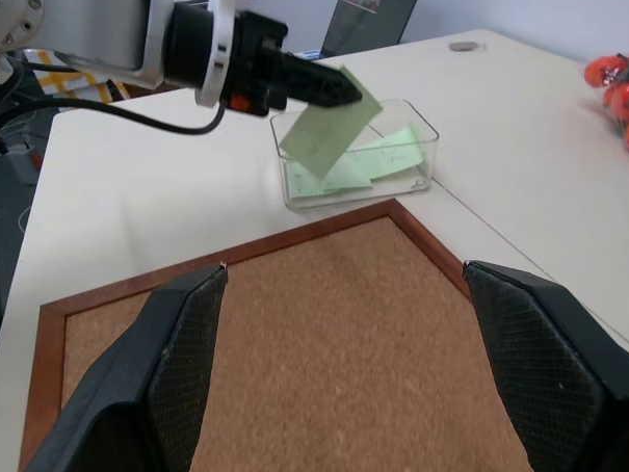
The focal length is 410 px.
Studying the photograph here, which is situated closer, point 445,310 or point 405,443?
point 405,443

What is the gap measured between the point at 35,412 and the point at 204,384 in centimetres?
21.4

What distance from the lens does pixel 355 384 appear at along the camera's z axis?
0.23 m

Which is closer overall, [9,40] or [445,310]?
[9,40]

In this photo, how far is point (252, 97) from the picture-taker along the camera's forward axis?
0.823 ft

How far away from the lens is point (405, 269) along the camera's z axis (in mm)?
300

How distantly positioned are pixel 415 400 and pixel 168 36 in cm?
24.1

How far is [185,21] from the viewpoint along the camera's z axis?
222 mm

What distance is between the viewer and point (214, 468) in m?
0.20

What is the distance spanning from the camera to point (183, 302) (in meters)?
0.07

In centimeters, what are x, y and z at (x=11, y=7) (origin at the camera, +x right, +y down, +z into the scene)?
(-14.2, -10.7, 18.9)

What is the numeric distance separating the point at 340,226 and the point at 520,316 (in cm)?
26.5

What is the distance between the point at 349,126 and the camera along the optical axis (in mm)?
295

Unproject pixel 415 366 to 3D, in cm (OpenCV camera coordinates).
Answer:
(5.9, 7.6, 23.9)

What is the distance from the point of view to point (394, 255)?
1.027ft

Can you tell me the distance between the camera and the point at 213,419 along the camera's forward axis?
21.9cm

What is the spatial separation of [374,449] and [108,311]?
0.20m

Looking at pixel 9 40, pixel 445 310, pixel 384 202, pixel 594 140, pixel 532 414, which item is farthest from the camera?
pixel 594 140

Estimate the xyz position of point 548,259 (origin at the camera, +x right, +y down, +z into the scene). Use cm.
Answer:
(18.2, 1.8, 32.0)

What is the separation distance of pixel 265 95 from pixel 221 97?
2.7 centimetres

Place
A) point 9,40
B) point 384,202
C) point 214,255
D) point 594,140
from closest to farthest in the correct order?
1. point 9,40
2. point 214,255
3. point 384,202
4. point 594,140

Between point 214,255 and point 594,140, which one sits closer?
point 214,255

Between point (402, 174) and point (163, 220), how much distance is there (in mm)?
235
